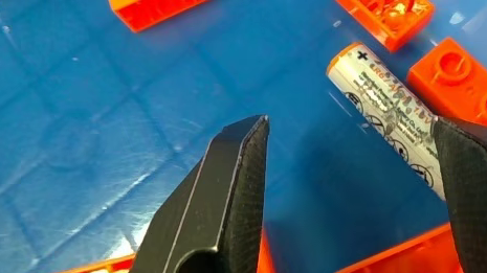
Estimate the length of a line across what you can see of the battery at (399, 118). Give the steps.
Real span ≈ 1.5 cm
Endpoints: (382, 135), (419, 100)
Apparent span = √((419 − 382)² + (135 − 100)²) = 51 px
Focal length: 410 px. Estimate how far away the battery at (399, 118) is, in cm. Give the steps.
Depth = focal length × real span / apparent span = 410 × 1.5 / 51 = 12.1 cm
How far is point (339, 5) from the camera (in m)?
0.149
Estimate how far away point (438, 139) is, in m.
0.103
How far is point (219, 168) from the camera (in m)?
0.074
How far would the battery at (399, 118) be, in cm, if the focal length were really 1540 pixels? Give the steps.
Depth = focal length × real span / apparent span = 1540 × 1.5 / 51 = 45.3 cm
